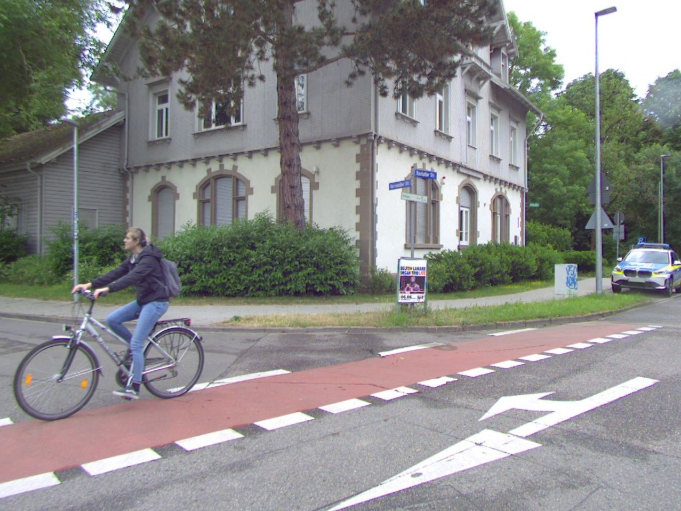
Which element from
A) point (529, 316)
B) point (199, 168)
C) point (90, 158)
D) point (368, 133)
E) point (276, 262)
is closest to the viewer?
point (529, 316)

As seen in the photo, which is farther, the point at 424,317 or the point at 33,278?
the point at 33,278

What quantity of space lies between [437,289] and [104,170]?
619 inches

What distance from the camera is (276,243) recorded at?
13684mm

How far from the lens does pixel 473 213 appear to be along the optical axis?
77.9ft

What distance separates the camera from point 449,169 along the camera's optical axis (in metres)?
21.1

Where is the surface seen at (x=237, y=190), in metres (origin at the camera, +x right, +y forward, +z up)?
(-3.87, 19.75, 2.34)

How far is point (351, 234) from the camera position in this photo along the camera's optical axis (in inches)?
656

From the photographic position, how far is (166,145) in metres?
21.6

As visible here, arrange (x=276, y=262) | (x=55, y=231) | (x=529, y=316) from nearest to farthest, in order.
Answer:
(x=529, y=316) < (x=276, y=262) < (x=55, y=231)

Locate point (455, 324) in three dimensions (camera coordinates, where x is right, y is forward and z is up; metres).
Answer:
(2.28, 10.56, -1.30)

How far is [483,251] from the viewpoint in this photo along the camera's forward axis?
19.9m

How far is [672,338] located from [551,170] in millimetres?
30294

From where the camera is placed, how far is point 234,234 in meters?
13.4

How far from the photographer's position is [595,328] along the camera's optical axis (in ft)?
32.9

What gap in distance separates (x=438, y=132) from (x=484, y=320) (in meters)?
10.7

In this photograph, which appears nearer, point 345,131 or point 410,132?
point 345,131

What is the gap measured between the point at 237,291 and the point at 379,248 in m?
5.14

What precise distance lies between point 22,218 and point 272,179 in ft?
37.4

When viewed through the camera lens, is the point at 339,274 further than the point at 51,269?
No

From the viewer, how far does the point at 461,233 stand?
2232 cm

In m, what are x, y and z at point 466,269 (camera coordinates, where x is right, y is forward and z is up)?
(3.94, 16.62, -0.42)

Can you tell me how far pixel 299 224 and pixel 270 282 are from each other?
6.84 ft
